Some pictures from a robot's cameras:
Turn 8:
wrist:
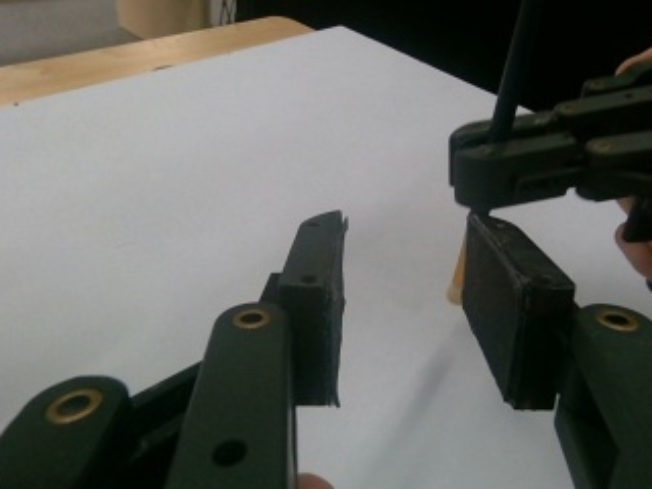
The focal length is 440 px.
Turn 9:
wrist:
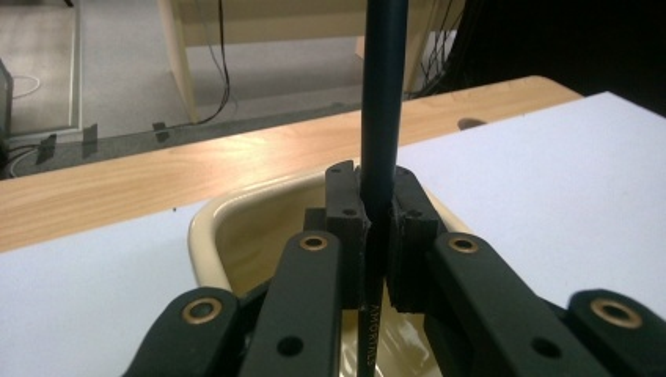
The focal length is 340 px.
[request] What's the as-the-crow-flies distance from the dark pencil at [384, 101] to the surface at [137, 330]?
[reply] 182 millimetres
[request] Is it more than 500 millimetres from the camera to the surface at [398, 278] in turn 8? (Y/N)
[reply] N
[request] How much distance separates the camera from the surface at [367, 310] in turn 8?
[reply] 244 millimetres
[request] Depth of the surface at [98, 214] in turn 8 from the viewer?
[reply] 265 millimetres
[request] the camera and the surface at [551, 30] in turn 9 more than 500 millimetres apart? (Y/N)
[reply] Y
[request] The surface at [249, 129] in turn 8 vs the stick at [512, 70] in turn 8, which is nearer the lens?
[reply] the stick at [512, 70] in turn 8
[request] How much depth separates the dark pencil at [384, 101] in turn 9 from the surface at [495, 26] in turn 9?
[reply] 1165 millimetres
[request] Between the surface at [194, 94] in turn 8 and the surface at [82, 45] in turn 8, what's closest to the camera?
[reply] the surface at [194, 94] in turn 8
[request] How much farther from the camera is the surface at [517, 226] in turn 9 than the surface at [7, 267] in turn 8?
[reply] 44 millimetres
